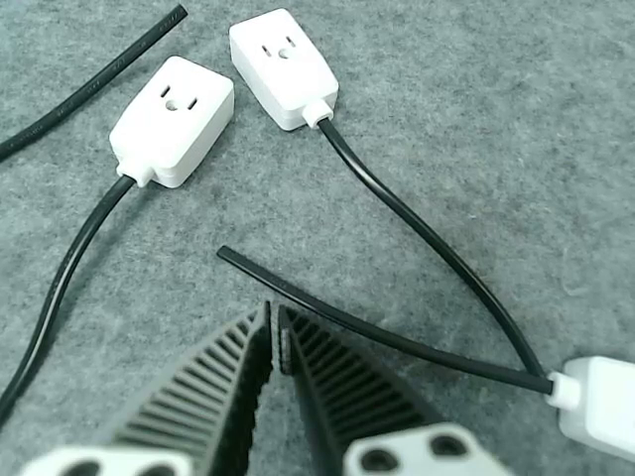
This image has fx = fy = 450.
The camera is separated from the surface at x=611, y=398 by 14.7 centimetres.
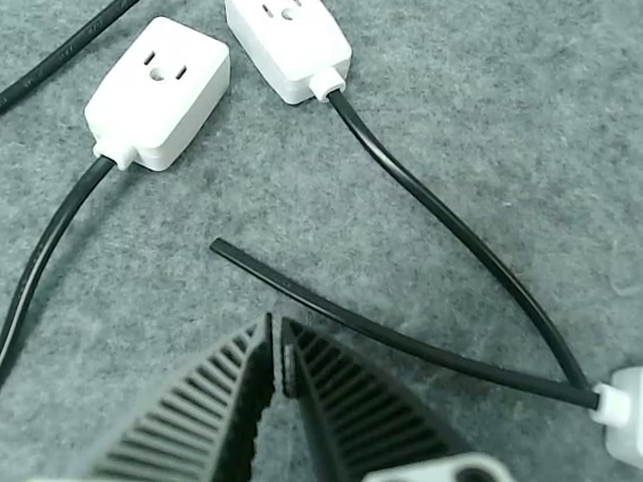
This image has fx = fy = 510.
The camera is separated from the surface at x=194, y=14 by 20.3 centimetres.
